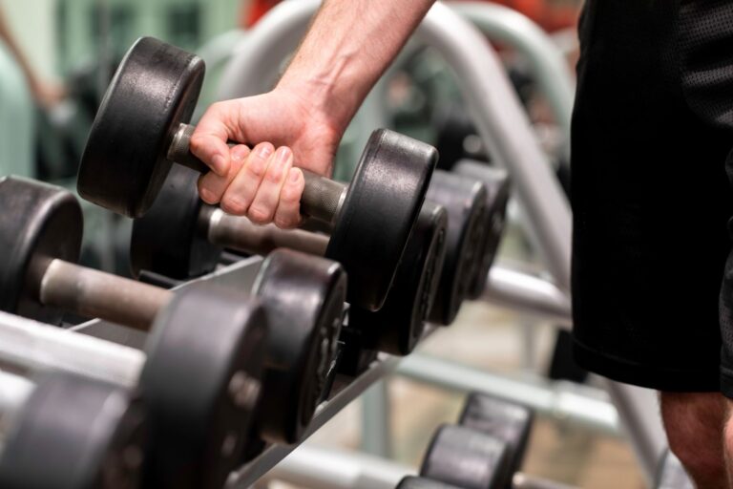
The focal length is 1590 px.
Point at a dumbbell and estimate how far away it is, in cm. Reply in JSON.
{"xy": [166, 135], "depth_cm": 124.0}
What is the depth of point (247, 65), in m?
1.686
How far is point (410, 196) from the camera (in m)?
1.225
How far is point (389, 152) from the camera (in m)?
1.250
